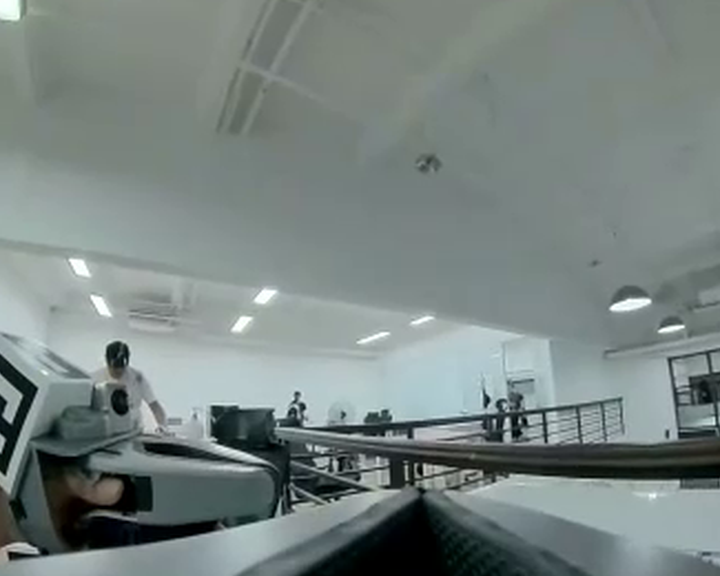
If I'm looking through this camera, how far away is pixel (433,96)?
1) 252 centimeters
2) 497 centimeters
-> 1) 252 centimeters
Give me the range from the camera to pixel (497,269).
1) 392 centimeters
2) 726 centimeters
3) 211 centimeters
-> 1) 392 centimeters
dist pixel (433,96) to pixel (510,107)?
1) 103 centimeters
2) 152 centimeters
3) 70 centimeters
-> 3) 70 centimeters
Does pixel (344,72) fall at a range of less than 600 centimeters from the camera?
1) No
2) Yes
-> 2) Yes
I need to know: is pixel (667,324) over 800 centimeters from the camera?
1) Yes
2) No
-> 2) No
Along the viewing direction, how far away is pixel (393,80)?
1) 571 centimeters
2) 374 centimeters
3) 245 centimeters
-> 3) 245 centimeters
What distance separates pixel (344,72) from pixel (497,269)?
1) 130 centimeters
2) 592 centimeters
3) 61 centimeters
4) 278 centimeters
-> 4) 278 centimeters
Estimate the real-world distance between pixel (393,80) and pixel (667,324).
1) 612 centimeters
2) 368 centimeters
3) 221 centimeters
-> 1) 612 centimeters
